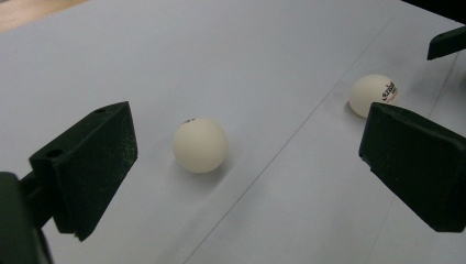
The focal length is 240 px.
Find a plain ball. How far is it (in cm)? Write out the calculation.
Pixel: (200, 145)
Endpoints: (173, 145), (228, 145)
Span in the image = 228 - 173 = 55 px
True span ≈ 3.8 cm
Distance from the camera = focal length × true span / span in the image = 240 × 3.8 / 55 = 16.6 cm
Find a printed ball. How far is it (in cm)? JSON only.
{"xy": [374, 95], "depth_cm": 20.4}
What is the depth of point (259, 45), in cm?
27.9
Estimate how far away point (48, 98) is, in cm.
20.9
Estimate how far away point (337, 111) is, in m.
0.234
